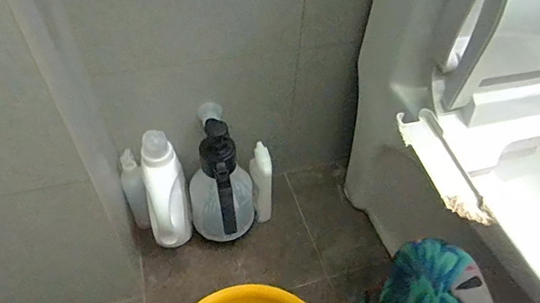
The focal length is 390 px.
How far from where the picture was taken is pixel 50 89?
1.442 feet

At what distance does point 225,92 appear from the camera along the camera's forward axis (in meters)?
0.83

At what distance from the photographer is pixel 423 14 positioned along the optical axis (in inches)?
24.26

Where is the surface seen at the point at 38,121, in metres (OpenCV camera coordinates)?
(-0.274, -0.035, 0.468)

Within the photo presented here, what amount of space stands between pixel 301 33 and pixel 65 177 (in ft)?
1.62

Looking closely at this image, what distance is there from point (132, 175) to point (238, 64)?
318 millimetres

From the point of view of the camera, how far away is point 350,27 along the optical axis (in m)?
0.78

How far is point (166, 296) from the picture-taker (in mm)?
841

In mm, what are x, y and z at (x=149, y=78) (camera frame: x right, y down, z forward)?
(-228, -138, 747)

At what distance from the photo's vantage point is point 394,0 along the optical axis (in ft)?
2.21

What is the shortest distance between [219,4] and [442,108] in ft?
1.35

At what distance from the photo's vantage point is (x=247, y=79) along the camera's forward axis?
2.708 feet

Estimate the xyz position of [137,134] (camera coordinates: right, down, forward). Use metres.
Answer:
(-0.274, -0.034, 0.816)

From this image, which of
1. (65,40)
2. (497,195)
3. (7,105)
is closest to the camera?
(7,105)

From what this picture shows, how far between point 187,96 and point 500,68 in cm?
59.8

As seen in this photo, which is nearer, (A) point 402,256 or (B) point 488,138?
(A) point 402,256

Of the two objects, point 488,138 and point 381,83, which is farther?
point 381,83

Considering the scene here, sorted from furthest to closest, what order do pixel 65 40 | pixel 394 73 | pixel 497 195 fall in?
pixel 497 195 > pixel 394 73 > pixel 65 40

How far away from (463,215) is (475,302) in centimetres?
11.2

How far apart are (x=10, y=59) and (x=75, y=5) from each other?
252 millimetres

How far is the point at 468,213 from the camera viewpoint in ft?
1.67

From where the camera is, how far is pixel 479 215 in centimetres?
50.5

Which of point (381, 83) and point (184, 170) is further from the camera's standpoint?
point (184, 170)
